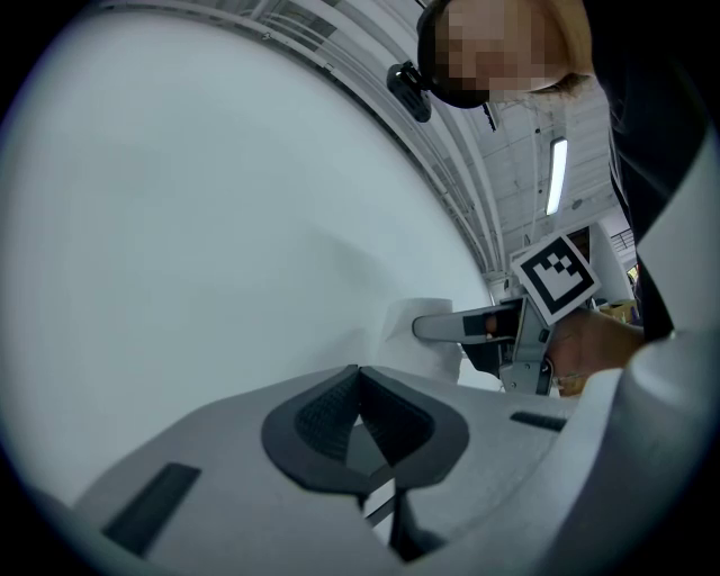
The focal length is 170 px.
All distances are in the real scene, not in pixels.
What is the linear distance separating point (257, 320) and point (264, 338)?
21 mm

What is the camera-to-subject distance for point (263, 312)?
17.3 centimetres

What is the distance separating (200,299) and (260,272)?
7.1 centimetres

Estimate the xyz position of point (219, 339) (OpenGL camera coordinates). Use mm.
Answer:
(-135, -50, -135)

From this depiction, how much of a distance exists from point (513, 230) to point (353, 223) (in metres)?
3.015

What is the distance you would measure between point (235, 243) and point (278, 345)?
12.8cm

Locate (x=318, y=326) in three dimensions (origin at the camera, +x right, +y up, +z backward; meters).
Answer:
(-0.053, -0.052, -0.218)

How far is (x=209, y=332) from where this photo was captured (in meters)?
0.129

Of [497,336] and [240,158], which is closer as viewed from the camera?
[497,336]

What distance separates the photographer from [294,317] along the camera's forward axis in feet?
0.648

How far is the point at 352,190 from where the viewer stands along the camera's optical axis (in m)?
0.365

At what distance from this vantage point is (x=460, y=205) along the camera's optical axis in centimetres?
162.2

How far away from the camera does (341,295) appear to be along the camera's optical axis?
25.9 centimetres

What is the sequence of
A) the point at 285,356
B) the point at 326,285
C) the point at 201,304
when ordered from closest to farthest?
1. the point at 201,304
2. the point at 285,356
3. the point at 326,285

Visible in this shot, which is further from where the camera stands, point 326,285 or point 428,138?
point 428,138

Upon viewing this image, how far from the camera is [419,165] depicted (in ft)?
3.844

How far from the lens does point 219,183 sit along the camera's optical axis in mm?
162

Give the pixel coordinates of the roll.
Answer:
(430, 358)
